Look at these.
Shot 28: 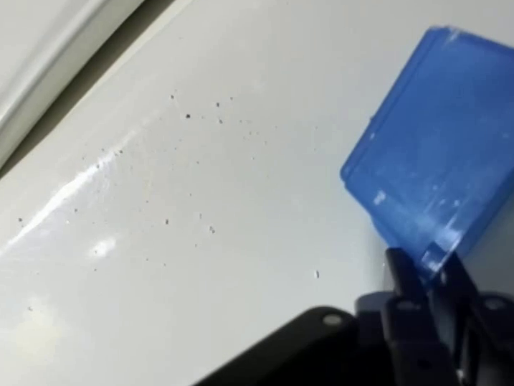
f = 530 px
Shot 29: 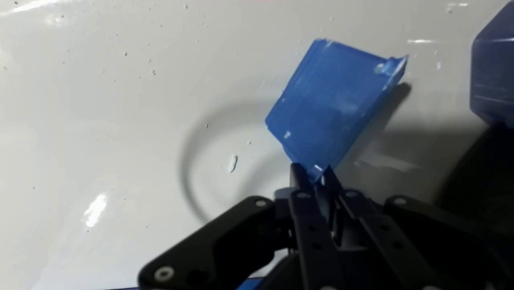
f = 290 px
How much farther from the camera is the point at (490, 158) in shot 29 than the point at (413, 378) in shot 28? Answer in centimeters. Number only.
13.0

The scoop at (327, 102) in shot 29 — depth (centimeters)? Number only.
16.1

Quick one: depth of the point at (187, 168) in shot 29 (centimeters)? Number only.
21.1

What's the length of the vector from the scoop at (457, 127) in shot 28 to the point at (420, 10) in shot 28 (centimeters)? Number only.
7.0

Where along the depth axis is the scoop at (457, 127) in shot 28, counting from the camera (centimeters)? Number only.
15.7

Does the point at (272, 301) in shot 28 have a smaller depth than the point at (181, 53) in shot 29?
Nope

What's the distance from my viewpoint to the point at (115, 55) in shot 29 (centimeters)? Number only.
18.3

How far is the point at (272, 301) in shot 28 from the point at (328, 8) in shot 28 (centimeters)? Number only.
12.1

